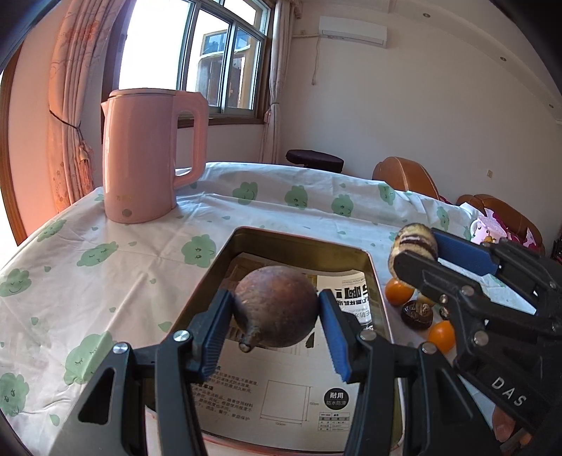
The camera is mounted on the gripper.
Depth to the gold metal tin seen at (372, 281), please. Estimated at 18.9 centimeters.
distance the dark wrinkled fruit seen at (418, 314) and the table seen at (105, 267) approx 36.1 centimeters
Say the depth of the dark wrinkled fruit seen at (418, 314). Maybe 17.9 centimeters.
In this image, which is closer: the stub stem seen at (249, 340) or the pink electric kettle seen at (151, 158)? The stub stem is nearer.
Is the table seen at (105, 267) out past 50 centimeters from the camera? No.
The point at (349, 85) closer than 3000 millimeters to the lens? Yes.
